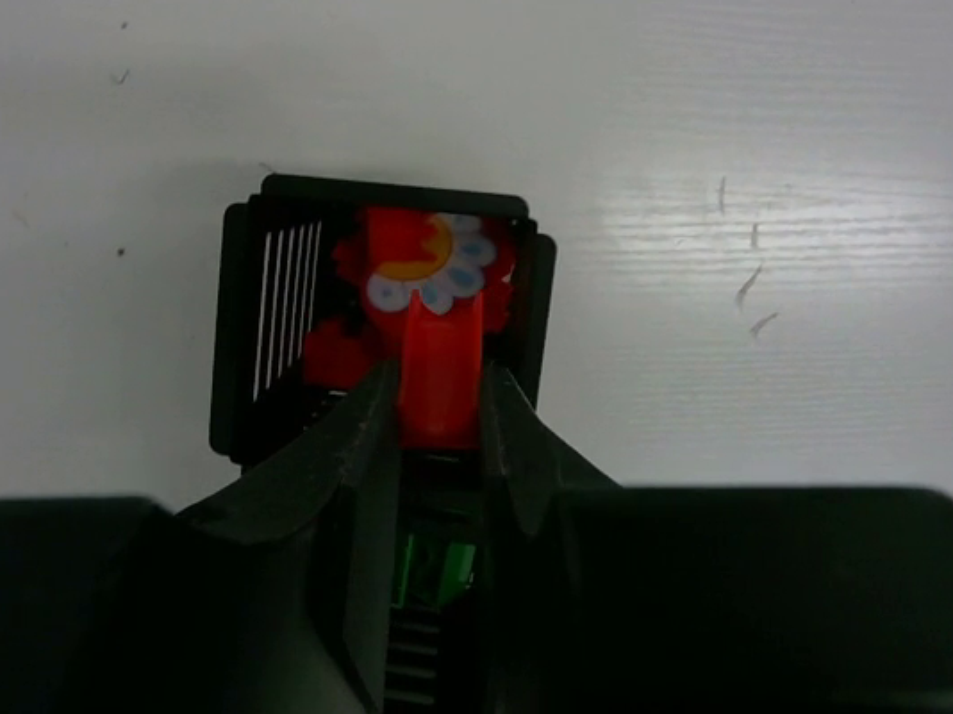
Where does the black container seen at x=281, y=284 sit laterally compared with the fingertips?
Approximately 5.2 cm left.

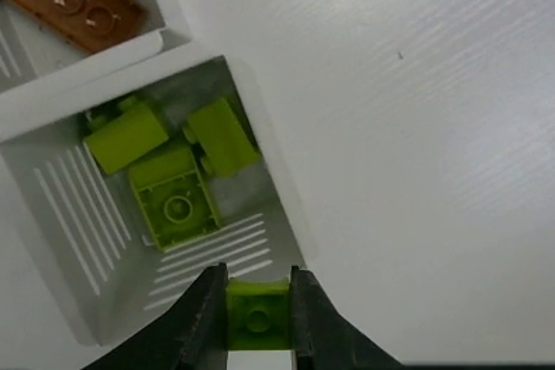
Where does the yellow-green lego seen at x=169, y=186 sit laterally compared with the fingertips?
Approximately 4.6 cm left.

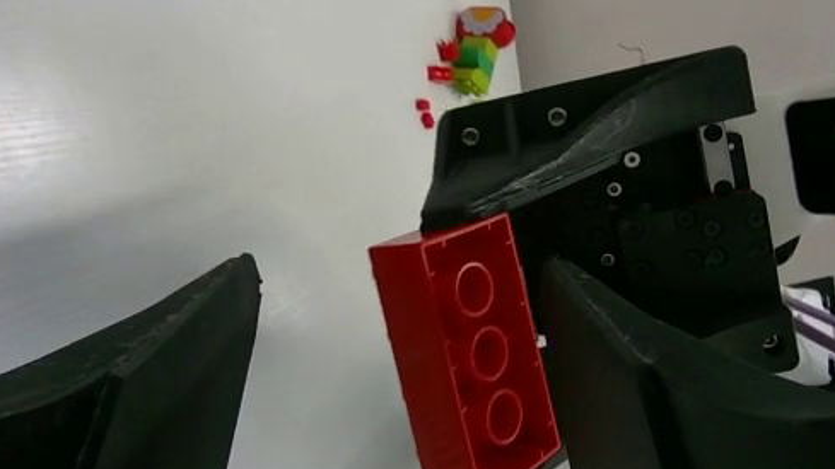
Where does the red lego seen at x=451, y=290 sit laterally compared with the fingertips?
Approximately 1.3 cm right.

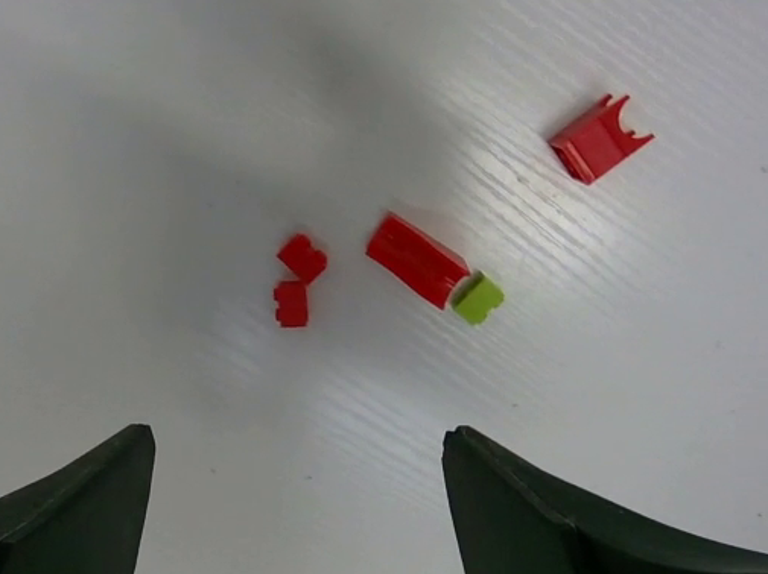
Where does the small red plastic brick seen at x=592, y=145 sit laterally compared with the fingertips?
Approximately 9.1 cm right.

